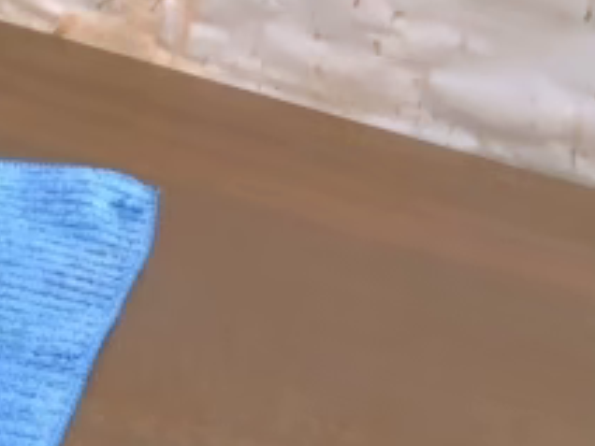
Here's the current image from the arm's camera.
which nearer pixel x=478, y=321 or pixel x=500, y=441 = pixel x=500, y=441
sensor-to-pixel x=265, y=321 distance (inches) = 16.0
pixel x=40, y=161 depth from viewpoint (inches) = 18.4
